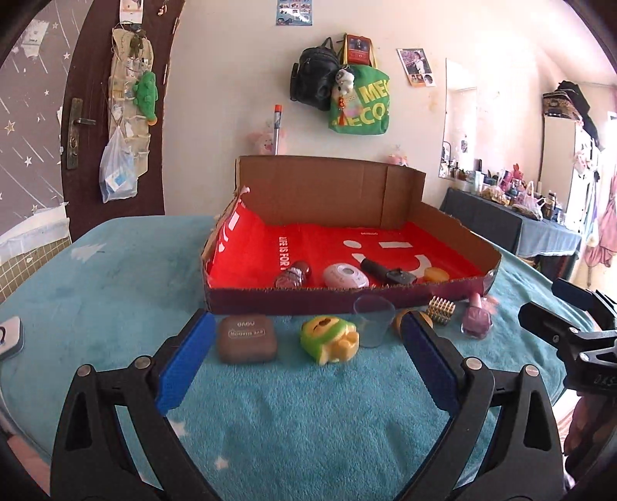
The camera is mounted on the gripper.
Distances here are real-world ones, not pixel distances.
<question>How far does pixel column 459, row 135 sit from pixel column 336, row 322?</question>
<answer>Approx. 1671 mm.</answer>
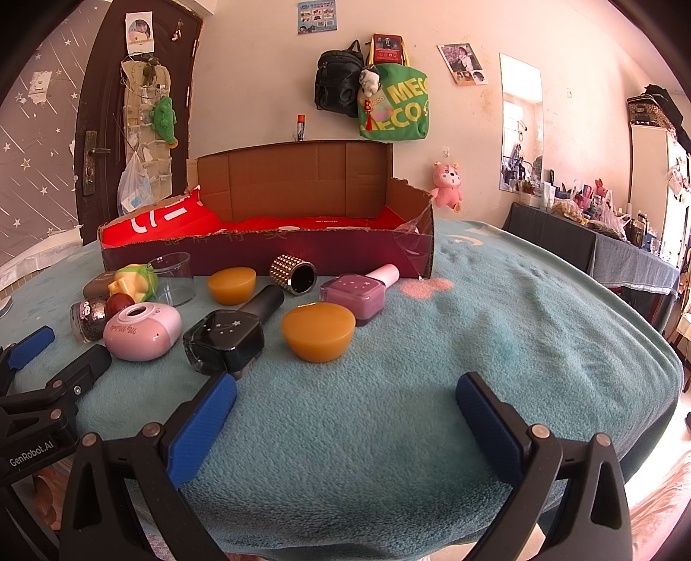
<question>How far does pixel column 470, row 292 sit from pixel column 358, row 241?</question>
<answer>Approx. 101 mm.</answer>
